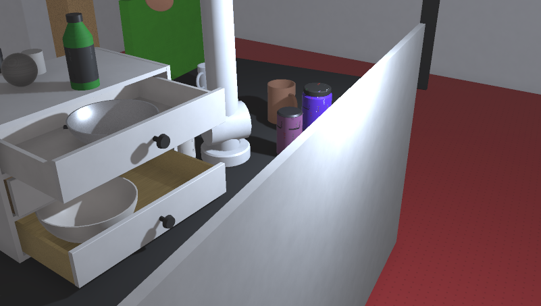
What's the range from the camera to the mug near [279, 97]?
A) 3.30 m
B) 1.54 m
B) 1.54 m
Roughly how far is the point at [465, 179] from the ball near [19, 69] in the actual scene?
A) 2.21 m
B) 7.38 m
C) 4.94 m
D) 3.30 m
A) 2.21 m
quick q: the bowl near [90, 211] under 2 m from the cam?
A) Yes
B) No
A) Yes
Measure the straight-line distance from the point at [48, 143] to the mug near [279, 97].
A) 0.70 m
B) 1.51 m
A) 0.70 m
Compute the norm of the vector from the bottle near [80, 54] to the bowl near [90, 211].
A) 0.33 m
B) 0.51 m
A) 0.33 m
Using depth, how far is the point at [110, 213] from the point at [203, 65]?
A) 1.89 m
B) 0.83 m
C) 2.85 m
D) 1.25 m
B) 0.83 m
